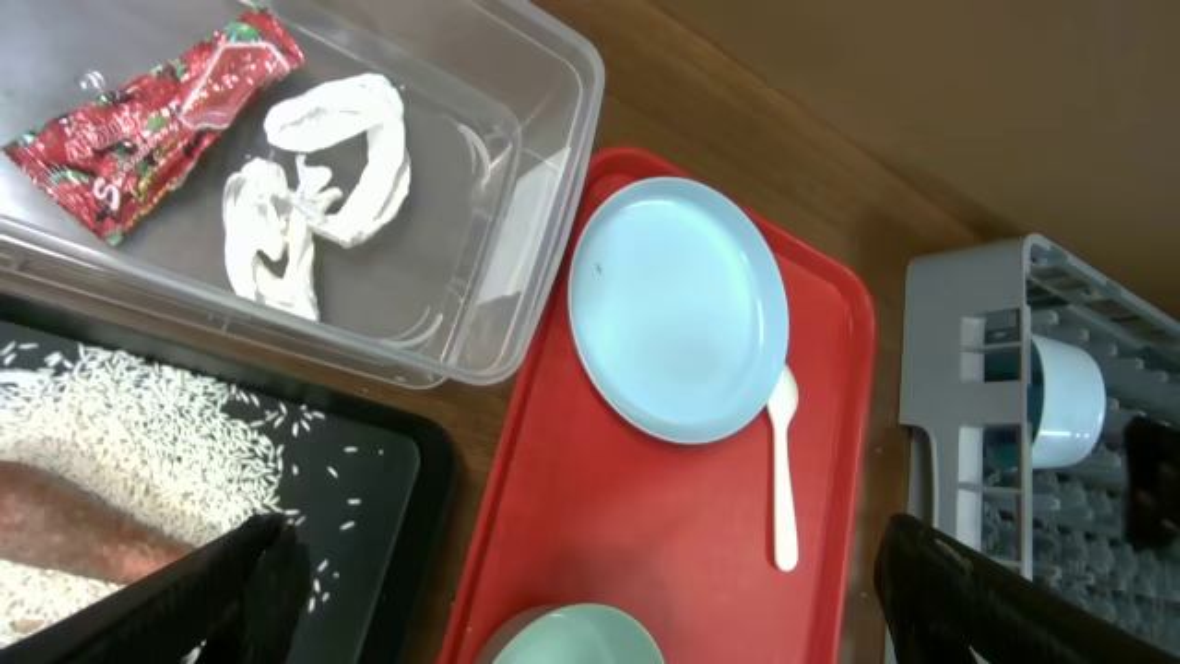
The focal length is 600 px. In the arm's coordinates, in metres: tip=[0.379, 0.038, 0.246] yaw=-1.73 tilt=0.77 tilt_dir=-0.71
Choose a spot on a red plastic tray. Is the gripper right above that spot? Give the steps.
Red plastic tray: pixel (624, 517)
Going straight down, the gripper lands at: (370, 471)
Error right in the image ≈ 0.158 m
Error up in the image ≈ -0.031 m
Image right, in the arm's axes = (cos(yaw), sin(yaw)) = (cos(-1.73), sin(-1.73)) = (-0.159, -0.987)
Image up, in the arm's axes = (-sin(yaw), cos(yaw)) = (0.987, -0.159)
Move = error right × image right + error up × image up = 0.158 × (-0.159, -0.987) + (-0.031) × (0.987, -0.159) = (-0.056, -0.151) m
Target = tip + move = (0.379, 0.038) + (-0.056, -0.151) = (0.323, -0.113) m
Length of the move = √((-0.056)² + (-0.151)²) = 0.161 m
Lined up (within 0.02 m)? 0.161 ≥ 0.02, so no
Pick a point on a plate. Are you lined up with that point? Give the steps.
Plate: pixel (677, 296)
Going straight down, the gripper lands at: (370, 471)
Error right in the image ≈ 0.199 m
Error up in the image ≈ 0.120 m
Image right, in the arm's axes = (cos(yaw), sin(yaw)) = (cos(-1.73), sin(-1.73)) = (-0.159, -0.987)
Image up, in the arm's axes = (-sin(yaw), cos(yaw)) = (0.987, -0.159)
Move = error right × image right + error up × image up = 0.199 × (-0.159, -0.987) + 0.120 × (0.987, -0.159) = (0.087, -0.215) m
Target = tip + move = (0.379, 0.038) + (0.087, -0.215) = (0.466, -0.177) m
Length of the move = √(0.087² + (-0.215)²) = 0.232 m
Lined up (within 0.02 m)? 0.232 ≥ 0.02, so no
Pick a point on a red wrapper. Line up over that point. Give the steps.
Red wrapper: pixel (107, 155)
Going straight down, the gripper lands at: (370, 471)
Error right in the image ≈ -0.129 m
Error up in the image ≈ 0.144 m
Image right, in the arm's axes = (cos(yaw), sin(yaw)) = (cos(-1.73), sin(-1.73)) = (-0.159, -0.987)
Image up, in the arm's axes = (-sin(yaw), cos(yaw)) = (0.987, -0.159)
Move = error right × image right + error up × image up = -0.129 × (-0.159, -0.987) + 0.144 × (0.987, -0.159) = (0.163, 0.104) m
Target = tip + move = (0.379, 0.038) + (0.163, 0.104) = (0.542, 0.142) m
Length of the move = √(0.163² + 0.104²) = 0.193 m
Lined up before the move (within 0.02 m)? 0.193 ≥ 0.02, so no
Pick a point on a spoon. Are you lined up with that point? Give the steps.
Spoon: pixel (784, 397)
Going straight down, the gripper lands at: (370, 471)
Error right in the image ≈ 0.298 m
Error up in the image ≈ 0.052 m
Image right, in the arm's axes = (cos(yaw), sin(yaw)) = (cos(-1.73), sin(-1.73)) = (-0.159, -0.987)
Image up, in the arm's axes = (-sin(yaw), cos(yaw)) = (0.987, -0.159)
Move = error right × image right + error up × image up = 0.298 × (-0.159, -0.987) + 0.052 × (0.987, -0.159) = (0.004, -0.302) m
Target = tip + move = (0.379, 0.038) + (0.004, -0.302) = (0.383, -0.264) m
Length of the move = √(0.004² + (-0.302)²) = 0.302 m
Lined up (within 0.02 m)? 0.302 ≥ 0.02, so no
